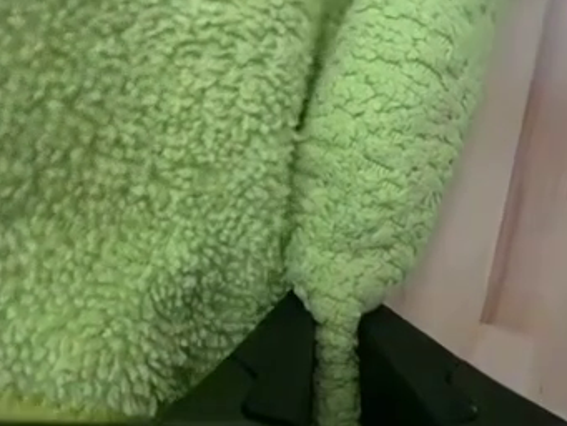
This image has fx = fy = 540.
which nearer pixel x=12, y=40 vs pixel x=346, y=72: Pixel x=12, y=40.
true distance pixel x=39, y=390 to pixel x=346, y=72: 7.6 centimetres.
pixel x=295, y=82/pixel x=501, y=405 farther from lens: Pixel x=295, y=82.
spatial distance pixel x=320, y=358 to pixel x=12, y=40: 6.8 centimetres.
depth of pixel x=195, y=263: 9.2 centimetres.
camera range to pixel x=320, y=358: 8.9 centimetres.
